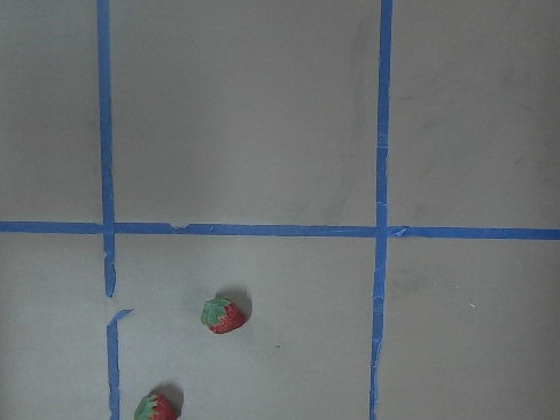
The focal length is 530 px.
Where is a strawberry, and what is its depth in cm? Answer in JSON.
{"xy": [223, 317], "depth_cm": 46.1}
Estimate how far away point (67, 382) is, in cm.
49.1
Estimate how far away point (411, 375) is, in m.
0.507
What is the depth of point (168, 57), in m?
0.461
